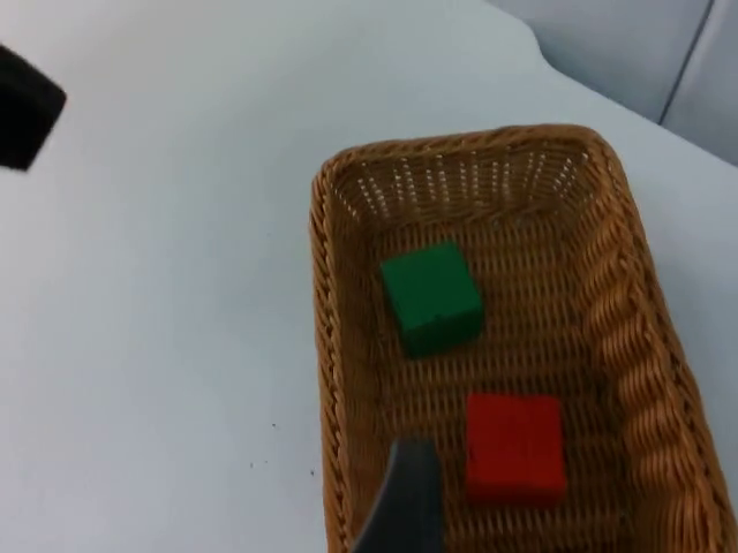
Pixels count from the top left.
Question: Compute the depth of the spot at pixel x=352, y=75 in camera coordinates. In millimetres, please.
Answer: Roughly 579 millimetres.

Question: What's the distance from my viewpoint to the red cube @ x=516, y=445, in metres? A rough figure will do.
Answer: Roughly 0.36 metres.

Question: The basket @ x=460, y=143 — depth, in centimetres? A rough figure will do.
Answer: Roughly 46 centimetres.

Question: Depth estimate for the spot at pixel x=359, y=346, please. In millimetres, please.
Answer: Roughly 430 millimetres.

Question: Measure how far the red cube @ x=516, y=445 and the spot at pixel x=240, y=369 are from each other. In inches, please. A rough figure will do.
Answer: Roughly 8 inches.

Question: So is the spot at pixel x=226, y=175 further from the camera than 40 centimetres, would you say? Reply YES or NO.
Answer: YES.

